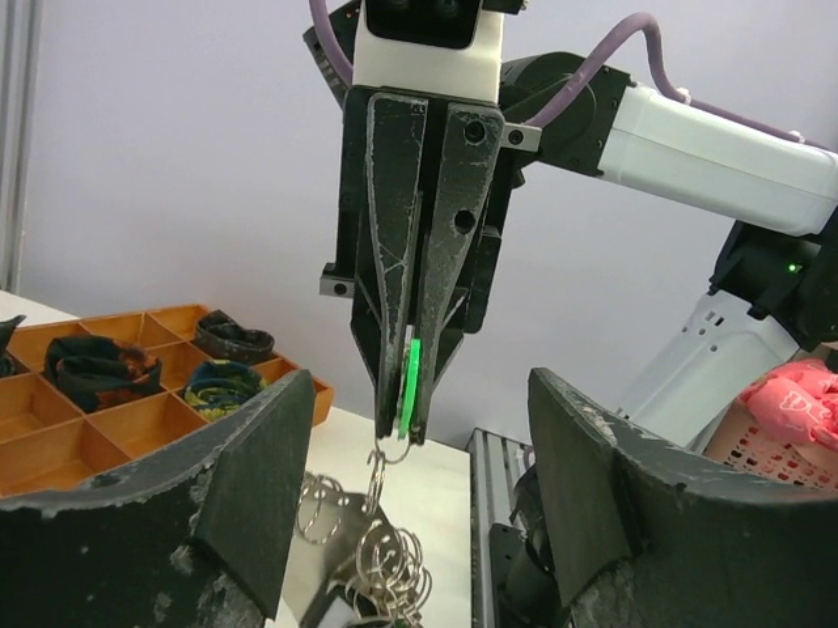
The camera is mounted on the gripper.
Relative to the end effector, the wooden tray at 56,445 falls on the left.
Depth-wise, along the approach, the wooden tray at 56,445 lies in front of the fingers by eleven centimetres.
